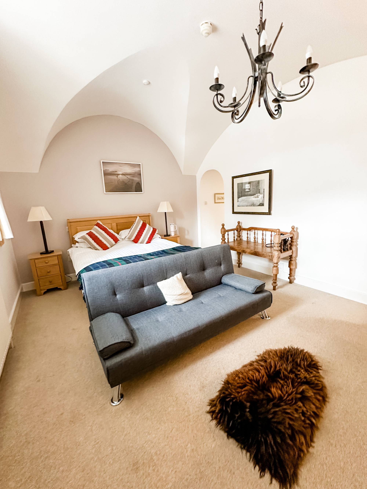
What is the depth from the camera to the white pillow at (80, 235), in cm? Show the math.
Opposite edges: (75, 240), (91, 230)
Actual size across the line of sight ~ 33.4 cm
Size in the image = sqrt((91 - 75)**2 + (240 - 230)**2) = 19 px
Focal length ~ 200 px
Distance = focal length * actual size / size in the image = 200 * 33.4 / 19 = 351.6 cm
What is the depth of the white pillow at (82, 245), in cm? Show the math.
Opposite edges: (71, 246), (90, 246)
Actual size across the line of sight ~ 33.2 cm
Size in the image = 90 - 71 = 19 px
Distance = focal length * actual size / size in the image = 200 * 33.2 / 19 = 349.5 cm
